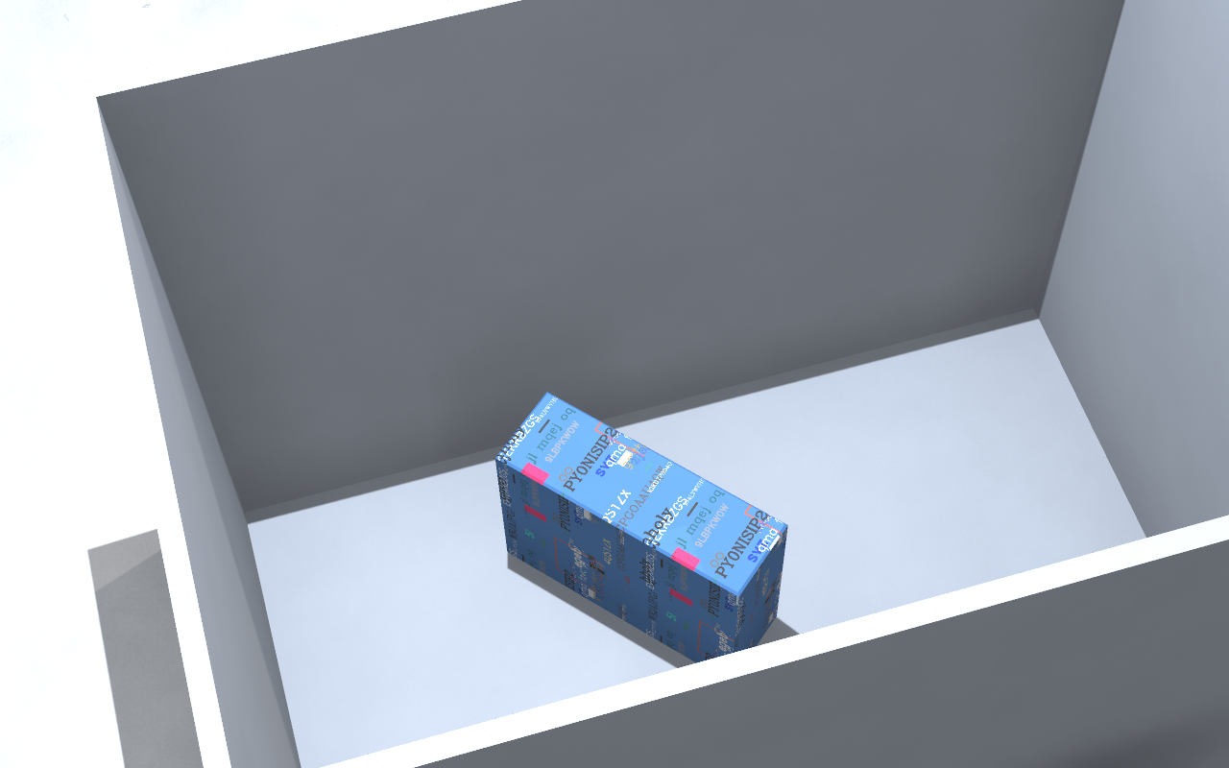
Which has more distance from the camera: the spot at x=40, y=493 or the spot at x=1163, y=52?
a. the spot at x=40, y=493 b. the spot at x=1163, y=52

a

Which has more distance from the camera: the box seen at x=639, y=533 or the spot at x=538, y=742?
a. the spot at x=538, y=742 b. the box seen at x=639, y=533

b

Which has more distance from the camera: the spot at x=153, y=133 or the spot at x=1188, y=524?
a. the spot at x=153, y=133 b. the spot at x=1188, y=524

b

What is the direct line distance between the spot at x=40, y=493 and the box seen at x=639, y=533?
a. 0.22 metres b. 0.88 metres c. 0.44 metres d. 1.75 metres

a

